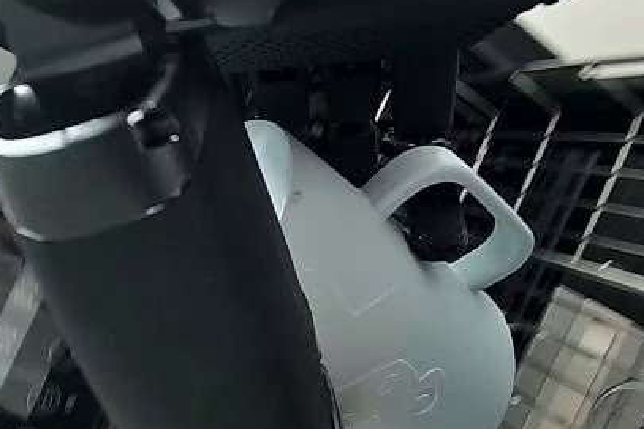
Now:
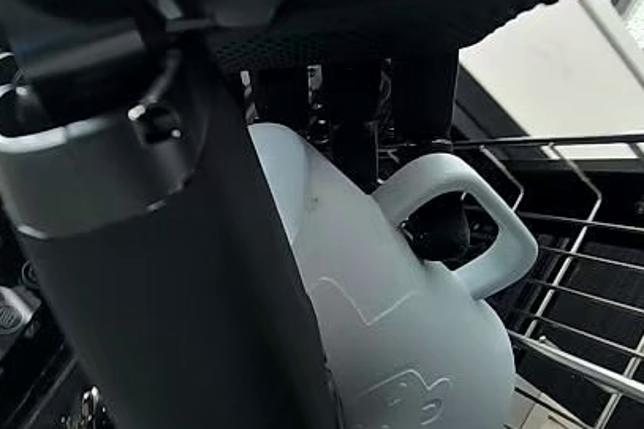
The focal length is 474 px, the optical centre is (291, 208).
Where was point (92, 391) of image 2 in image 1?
hidden
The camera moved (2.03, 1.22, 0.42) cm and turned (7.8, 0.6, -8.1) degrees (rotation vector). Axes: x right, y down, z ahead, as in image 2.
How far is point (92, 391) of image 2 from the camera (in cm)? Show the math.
Same point in image 1: hidden, so can't triangulate
Depth ≈ 22.0 cm
